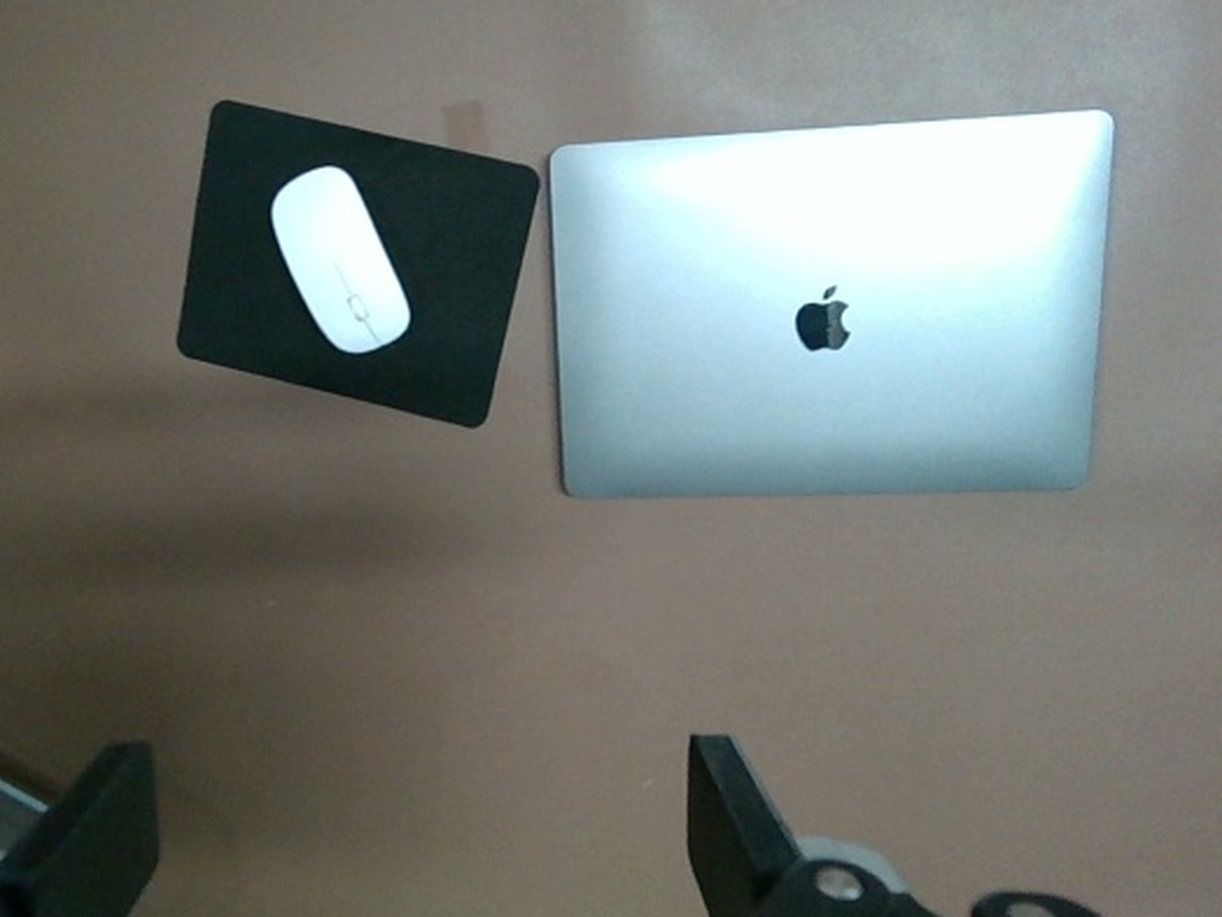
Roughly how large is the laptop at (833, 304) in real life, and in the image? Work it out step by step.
True span ≈ 30.1 cm
Edges: (555, 311), (1099, 299)
Apparent span = √((1099 - 555)² + (311 - 299)²) = 544 px
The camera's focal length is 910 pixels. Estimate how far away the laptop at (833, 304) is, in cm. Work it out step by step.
Depth = focal length · true span / apparent span = 910 · 30.1 / 544 = 50.4 cm
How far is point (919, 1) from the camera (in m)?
0.485
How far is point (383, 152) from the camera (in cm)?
54.0
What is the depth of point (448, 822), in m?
0.627
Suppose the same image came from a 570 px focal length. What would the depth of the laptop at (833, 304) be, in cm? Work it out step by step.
Depth = focal length · true span / apparent span = 570 · 30.1 / 544 = 31.5 cm
